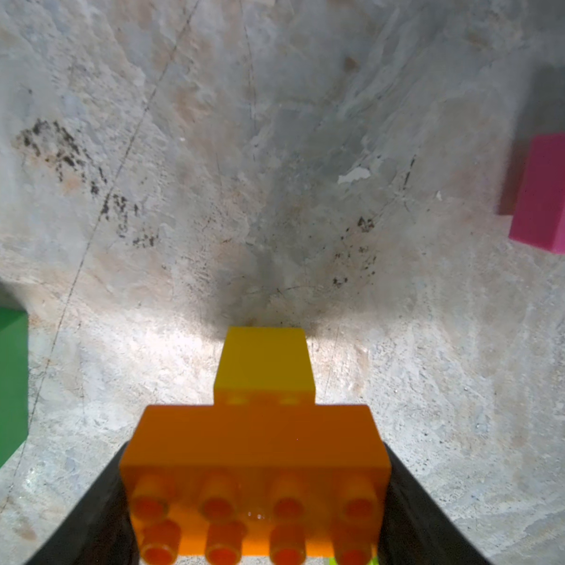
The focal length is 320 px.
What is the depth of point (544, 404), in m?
0.145
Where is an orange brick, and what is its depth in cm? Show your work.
Location: (258, 441)
Opposite edges: (124, 484), (386, 484)
Apparent size = 386 - 124 = 262 px
Physical size ≈ 6.1 cm
Distance = focal length · physical size / apparent size = 320 · 6.1 / 262 = 7.5 cm
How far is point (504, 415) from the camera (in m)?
0.147
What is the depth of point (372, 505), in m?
0.071
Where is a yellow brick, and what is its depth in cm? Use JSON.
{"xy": [265, 361], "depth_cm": 10.9}
